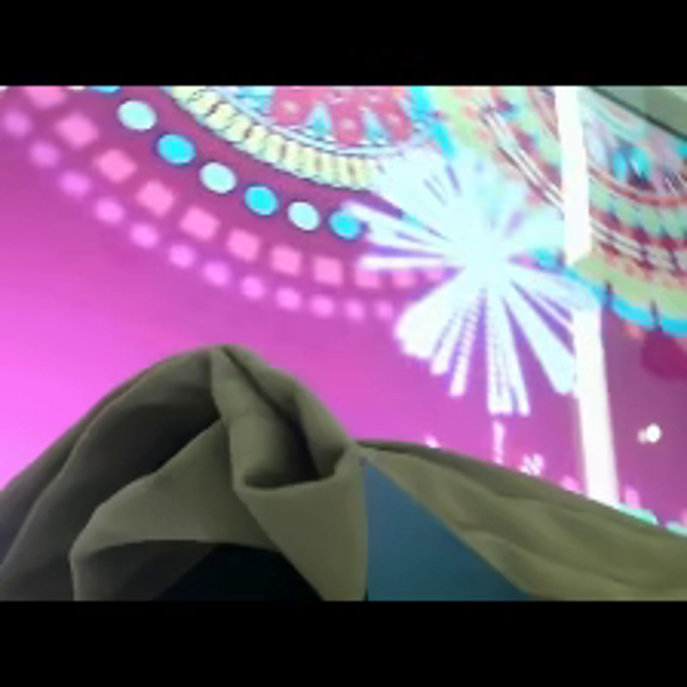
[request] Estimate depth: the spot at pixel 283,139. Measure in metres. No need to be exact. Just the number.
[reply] 0.56
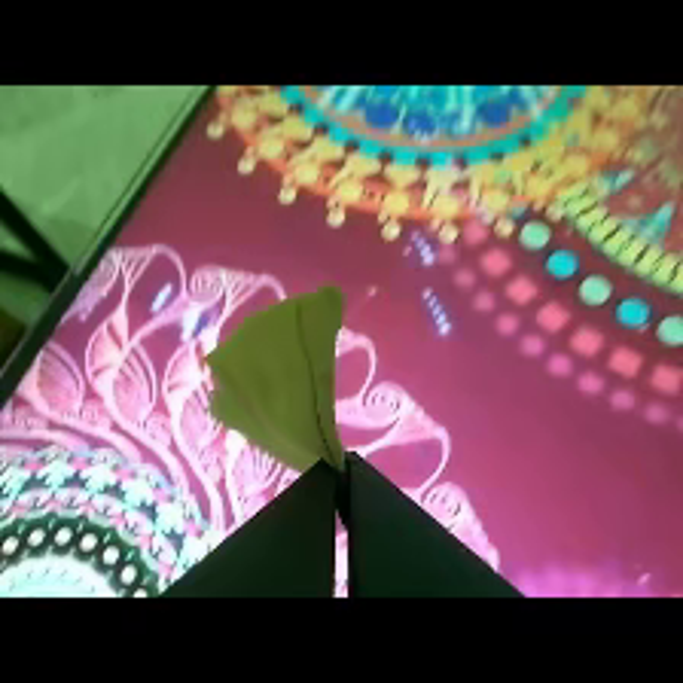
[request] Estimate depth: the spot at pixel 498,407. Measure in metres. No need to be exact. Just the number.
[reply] 0.54
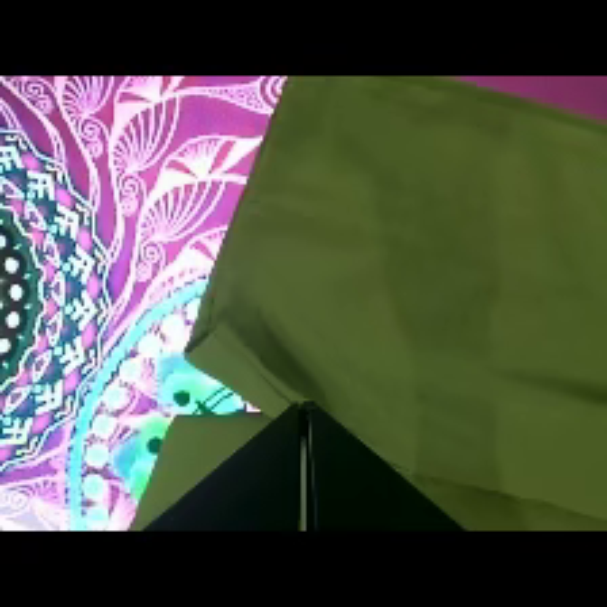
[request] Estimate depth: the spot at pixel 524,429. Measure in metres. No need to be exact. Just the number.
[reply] 0.40
